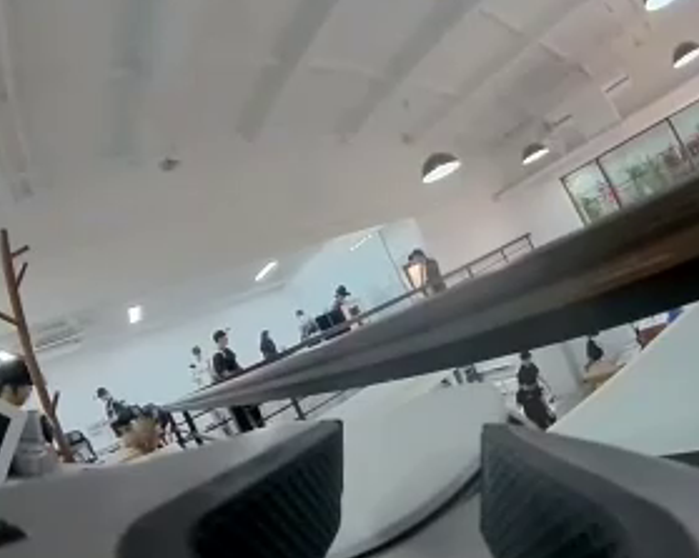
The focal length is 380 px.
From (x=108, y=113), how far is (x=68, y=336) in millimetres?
3219

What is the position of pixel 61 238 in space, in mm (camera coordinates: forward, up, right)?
(3602, 363, -3069)

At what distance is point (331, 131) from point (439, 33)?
6.576 ft

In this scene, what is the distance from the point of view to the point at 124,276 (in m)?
3.962

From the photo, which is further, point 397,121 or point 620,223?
point 397,121

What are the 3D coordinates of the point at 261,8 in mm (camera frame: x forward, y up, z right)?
(2794, 2293, -827)

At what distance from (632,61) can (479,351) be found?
6334 millimetres

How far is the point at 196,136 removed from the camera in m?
4.065

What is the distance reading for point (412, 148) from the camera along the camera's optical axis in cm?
570.7

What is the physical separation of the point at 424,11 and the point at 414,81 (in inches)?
42.42

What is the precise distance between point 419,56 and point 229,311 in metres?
4.175

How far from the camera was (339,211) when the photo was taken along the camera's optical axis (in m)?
5.154

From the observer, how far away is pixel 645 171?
438.1 cm

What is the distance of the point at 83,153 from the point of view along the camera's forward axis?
135.56 inches

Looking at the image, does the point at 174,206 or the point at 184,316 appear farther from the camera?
the point at 184,316

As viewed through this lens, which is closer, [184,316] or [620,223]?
[620,223]

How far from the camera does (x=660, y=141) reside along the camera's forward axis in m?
4.132

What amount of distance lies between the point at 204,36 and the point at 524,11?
3591 millimetres

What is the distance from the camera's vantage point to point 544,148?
5.177 meters

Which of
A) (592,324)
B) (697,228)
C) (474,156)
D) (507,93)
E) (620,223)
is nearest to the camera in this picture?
(697,228)

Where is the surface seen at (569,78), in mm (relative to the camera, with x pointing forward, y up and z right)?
(4806, 3158, 3413)

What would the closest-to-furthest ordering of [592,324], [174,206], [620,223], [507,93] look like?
[620,223] → [592,324] → [174,206] → [507,93]

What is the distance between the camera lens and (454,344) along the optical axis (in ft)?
1.203
